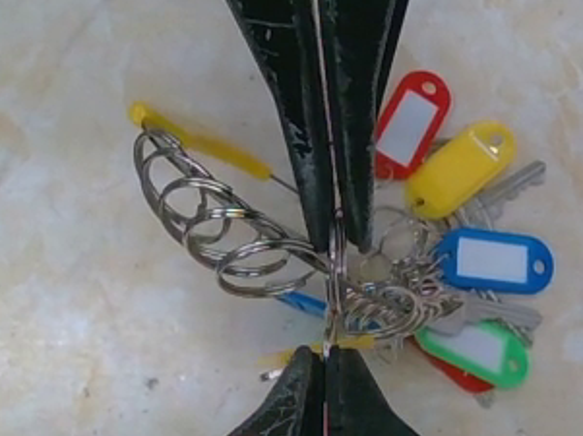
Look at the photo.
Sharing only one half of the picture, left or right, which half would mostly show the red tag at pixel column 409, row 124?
right
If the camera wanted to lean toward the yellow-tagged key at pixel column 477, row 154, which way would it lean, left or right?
right
